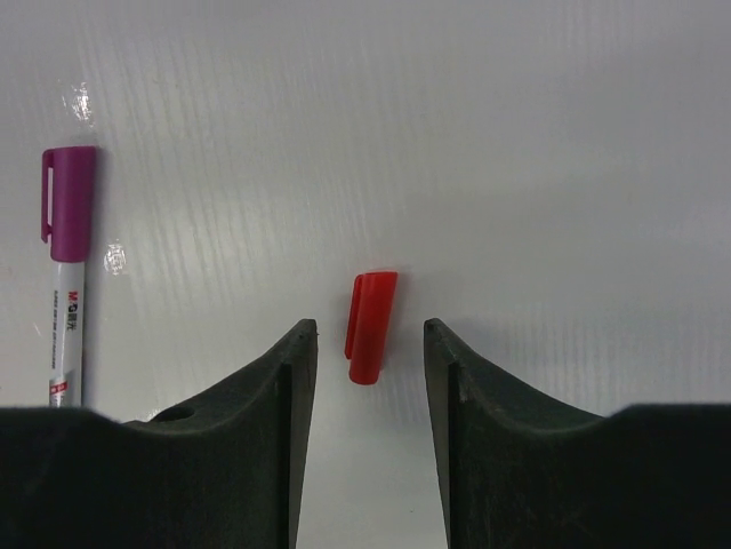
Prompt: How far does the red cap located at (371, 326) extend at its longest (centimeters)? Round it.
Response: roughly 4 cm

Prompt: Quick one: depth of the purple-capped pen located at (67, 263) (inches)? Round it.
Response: roughly 6 in

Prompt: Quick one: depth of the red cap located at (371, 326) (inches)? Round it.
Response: roughly 6 in

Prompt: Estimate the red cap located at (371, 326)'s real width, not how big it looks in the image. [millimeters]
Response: roughly 14 mm

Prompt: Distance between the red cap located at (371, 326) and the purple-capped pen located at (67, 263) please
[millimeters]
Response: roughly 113 mm

